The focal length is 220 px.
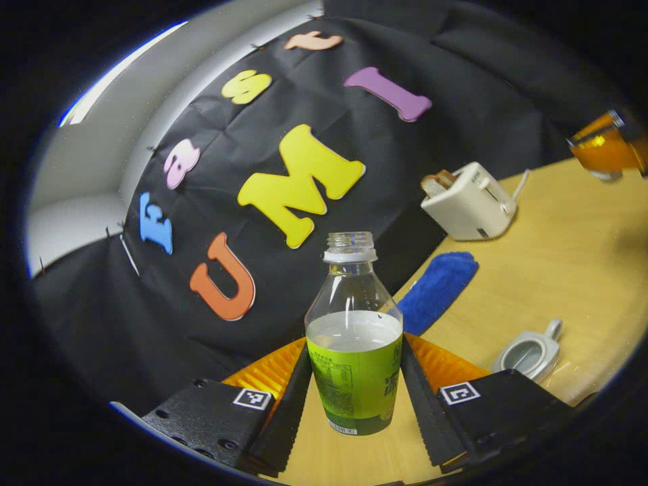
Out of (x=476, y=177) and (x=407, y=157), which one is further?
(x=407, y=157)

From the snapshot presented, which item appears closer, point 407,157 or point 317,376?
point 317,376

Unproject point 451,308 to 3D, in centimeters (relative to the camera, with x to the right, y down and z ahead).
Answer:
(24.8, 14.9, 34.7)

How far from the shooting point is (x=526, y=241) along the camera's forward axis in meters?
0.272

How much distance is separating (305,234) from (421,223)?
315 mm

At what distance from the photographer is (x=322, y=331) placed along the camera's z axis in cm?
10.5

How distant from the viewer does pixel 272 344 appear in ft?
2.093

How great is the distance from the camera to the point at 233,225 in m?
0.637

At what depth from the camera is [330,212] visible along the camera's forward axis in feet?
1.829

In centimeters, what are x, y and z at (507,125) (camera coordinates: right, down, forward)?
(49.5, -38.8, 33.8)

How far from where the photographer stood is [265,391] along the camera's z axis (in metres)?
0.072

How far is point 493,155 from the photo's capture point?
0.418 meters

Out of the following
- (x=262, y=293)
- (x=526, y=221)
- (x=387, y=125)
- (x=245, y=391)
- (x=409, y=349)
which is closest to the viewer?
(x=245, y=391)

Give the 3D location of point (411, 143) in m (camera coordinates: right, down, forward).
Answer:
(0.230, -0.314, 0.492)

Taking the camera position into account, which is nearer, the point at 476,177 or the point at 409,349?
the point at 409,349

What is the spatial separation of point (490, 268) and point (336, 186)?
433 millimetres

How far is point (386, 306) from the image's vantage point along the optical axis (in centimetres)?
10.8

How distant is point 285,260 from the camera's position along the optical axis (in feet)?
1.965

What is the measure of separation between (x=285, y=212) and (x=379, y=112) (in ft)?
1.413

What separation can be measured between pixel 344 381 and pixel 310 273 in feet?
1.611

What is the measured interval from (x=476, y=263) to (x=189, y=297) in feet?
3.054

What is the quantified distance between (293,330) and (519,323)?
0.596 meters

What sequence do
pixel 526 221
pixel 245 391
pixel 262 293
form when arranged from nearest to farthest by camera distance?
pixel 245 391, pixel 526 221, pixel 262 293
